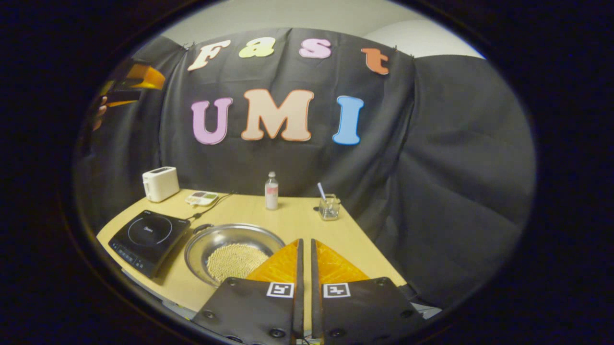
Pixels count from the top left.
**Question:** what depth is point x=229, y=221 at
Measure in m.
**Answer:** 0.558 m

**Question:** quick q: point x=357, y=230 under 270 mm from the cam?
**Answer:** no

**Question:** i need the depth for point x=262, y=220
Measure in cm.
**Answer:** 61.0 cm

